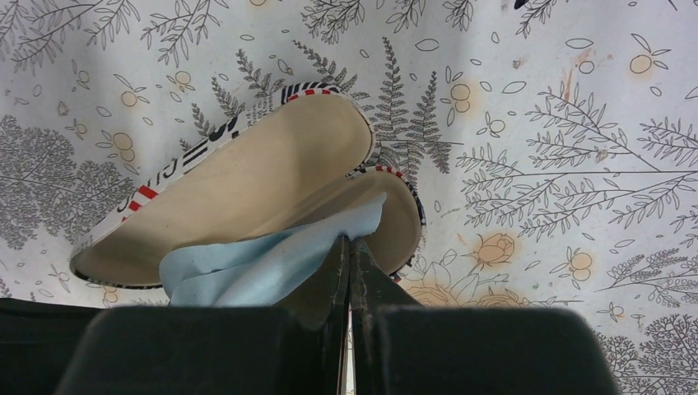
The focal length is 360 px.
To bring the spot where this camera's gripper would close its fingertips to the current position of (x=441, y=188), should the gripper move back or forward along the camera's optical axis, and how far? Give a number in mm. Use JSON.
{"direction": "forward", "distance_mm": 34}

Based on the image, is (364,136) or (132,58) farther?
(132,58)

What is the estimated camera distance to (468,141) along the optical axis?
175mm

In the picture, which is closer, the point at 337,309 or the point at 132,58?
the point at 337,309

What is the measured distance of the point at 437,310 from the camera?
33mm

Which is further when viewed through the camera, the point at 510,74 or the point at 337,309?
the point at 510,74

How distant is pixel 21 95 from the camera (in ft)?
0.64

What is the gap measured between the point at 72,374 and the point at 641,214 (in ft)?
0.73

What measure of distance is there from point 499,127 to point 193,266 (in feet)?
0.57

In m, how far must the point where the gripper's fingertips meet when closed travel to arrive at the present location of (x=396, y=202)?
0.03

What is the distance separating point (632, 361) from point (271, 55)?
0.842 feet

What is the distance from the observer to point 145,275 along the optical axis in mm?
198

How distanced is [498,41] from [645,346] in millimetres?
184

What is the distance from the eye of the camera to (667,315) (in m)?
0.19

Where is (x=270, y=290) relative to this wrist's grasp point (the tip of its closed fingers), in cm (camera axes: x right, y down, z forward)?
(-3.8, 2.4, 2.0)

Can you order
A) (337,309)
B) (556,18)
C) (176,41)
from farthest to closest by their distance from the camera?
(176,41), (556,18), (337,309)

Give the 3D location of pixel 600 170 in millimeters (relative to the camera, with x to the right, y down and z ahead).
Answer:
(121, -15, 172)

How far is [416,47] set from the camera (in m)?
0.17

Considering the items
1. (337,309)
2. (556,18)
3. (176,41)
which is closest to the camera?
(337,309)

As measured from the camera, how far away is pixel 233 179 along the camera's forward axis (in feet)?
0.55

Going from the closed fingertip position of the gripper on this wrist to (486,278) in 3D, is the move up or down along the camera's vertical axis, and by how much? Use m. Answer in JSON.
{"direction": "down", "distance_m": 0.024}

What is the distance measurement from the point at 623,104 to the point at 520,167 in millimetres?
52

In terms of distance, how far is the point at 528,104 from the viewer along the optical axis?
0.547 ft

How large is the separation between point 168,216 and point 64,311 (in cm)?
5.7

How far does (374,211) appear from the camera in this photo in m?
0.14

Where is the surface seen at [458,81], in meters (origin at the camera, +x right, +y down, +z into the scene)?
(0.050, -0.057, 0.168)

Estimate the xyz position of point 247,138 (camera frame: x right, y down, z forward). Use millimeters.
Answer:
(-45, -27, 151)
